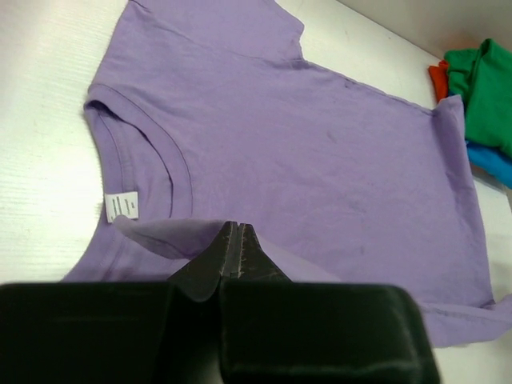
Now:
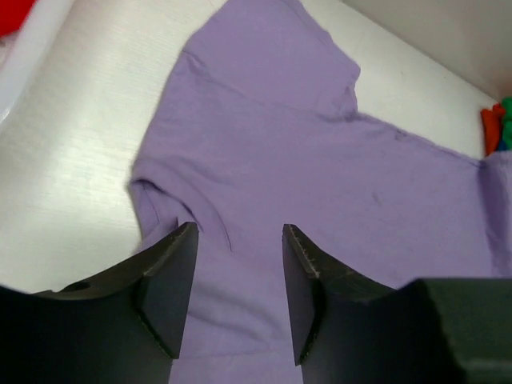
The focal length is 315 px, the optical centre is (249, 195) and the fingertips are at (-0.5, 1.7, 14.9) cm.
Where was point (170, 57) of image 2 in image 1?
[117, 5]
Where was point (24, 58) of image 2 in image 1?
out of view
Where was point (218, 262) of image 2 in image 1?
[176, 182]
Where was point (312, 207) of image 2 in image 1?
[267, 141]
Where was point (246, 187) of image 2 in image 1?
[200, 119]
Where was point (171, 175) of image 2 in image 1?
[125, 102]
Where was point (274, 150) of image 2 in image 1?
[225, 89]
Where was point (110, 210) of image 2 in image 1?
[66, 130]
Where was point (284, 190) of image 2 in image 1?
[237, 124]
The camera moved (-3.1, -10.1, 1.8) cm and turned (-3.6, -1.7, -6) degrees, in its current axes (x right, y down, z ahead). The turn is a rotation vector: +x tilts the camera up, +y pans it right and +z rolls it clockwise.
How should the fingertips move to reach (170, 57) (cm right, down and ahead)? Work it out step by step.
Same point in image 1: (117, 5)
Lens distortion: small
With the camera's turn undone = (117, 5) rotated by (3.6, 1.7, 6) degrees = (145, -34)
Disparity in y = -34 - 57 = -91 px
Pixels from centre = -34 - 195 = -229 px
Depth = (focal length · move down - pixels from centre · move ahead) / disparity = (315 · (-10.1) - (-229) · 1.8) / (-91) = (-3181.5 - (-412.2)) / (-91) = -2769.3 / (-91) = 30.4 cm
Right of the camera = (x - centre x) · depth / focal length = (170 - 249) · 30.4 / 315 = -7.6 cm
Down from the camera = (y - centre y) · depth / focal length = (57 - 195) · 30.4 / 315 = -13.3 cm
From the fingertips = (right, down, depth) - fingertips = (-7.6, -13.3, 30.4) - (-0.5, 1.7, 14.9) = (-7.1, -15.0, 15.5) cm
If I closed now, would that point be between the fingertips? no
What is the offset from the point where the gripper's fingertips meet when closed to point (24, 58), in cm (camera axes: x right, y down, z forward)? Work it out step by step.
Same point in image 1: out of view, so can't triangulate
Depth ≈ 15.8 cm
Right of the camera ≈ -11.5 cm
Down from the camera ≈ -6.9 cm
From the fingertips = (right, down, depth) - fingertips = (-11.5, -6.9, 15.8) - (-0.5, 1.7, 14.9) = (-11.0, -8.6, 0.9) cm
If I closed now, would that point be between the fingertips? no
